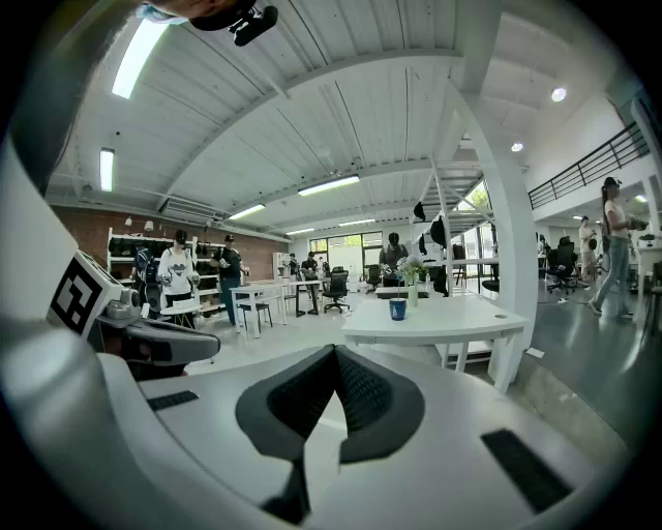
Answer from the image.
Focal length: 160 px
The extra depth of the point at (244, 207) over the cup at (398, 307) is 342 cm.
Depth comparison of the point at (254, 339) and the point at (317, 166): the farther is the point at (317, 166).
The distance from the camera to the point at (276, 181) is 329 cm.
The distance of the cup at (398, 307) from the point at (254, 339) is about 263 cm.
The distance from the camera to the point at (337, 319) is 341 cm.
